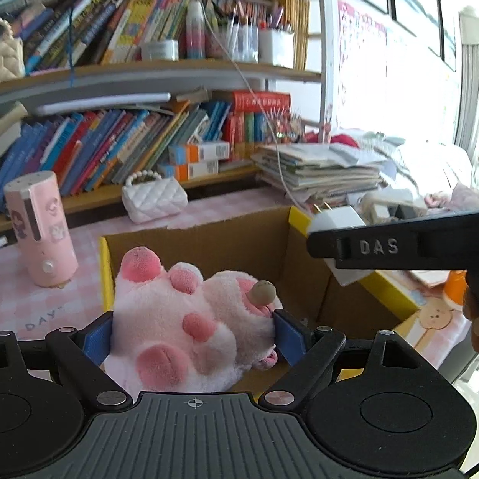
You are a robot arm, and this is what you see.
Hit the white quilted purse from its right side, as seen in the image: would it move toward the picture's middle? no
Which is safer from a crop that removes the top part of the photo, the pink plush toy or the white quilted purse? the pink plush toy
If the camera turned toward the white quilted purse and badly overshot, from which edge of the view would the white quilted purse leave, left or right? right
